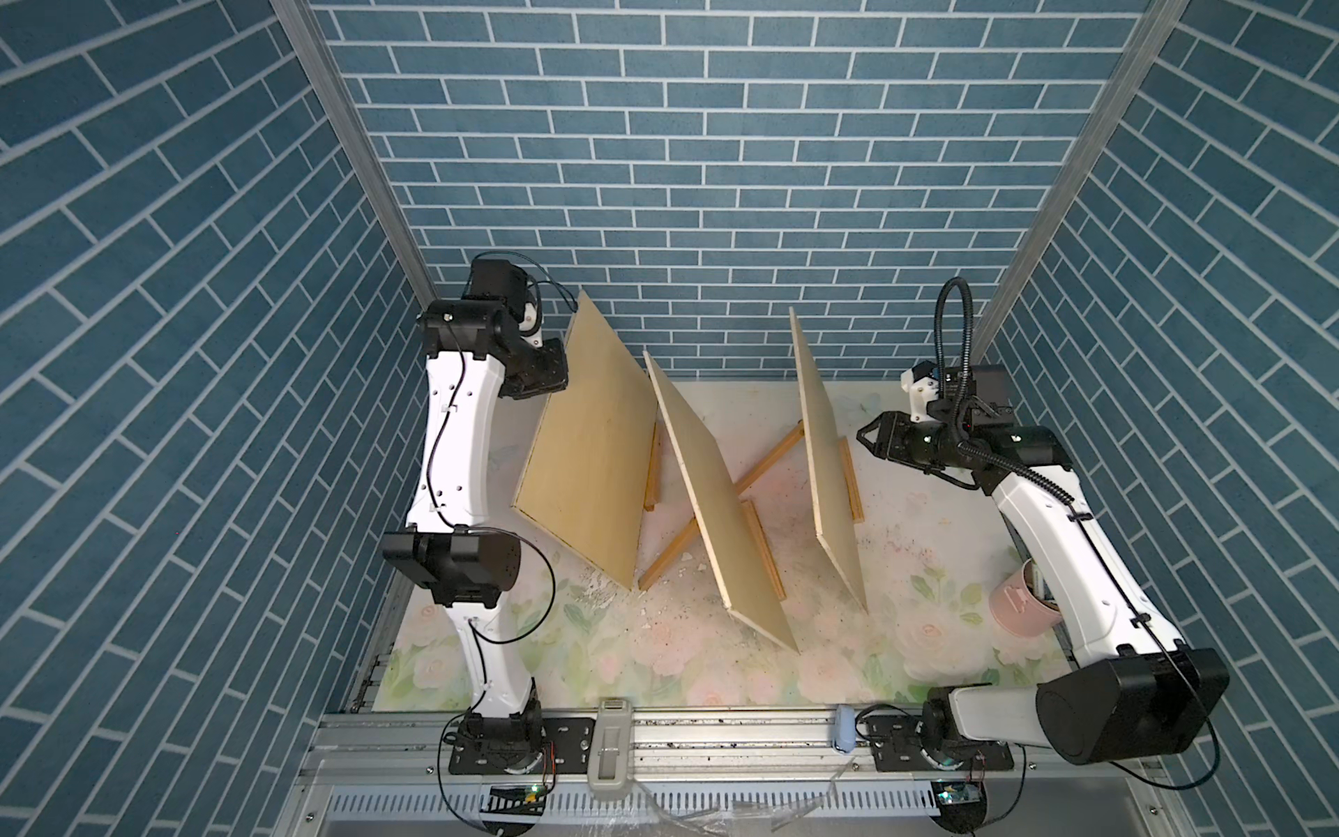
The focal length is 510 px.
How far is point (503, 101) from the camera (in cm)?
80.7
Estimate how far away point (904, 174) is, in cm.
89.8
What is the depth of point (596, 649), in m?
0.84
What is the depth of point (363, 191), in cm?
88.0
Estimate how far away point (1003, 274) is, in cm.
105.2
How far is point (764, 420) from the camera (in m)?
1.16
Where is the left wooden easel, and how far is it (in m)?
(653, 489), 0.967 m
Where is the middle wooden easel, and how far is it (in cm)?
(655, 492), 96.3 cm
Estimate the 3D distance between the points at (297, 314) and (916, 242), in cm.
105.1
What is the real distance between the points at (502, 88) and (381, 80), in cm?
18.2
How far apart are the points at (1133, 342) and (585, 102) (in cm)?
92.0
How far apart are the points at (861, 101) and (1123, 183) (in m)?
0.43
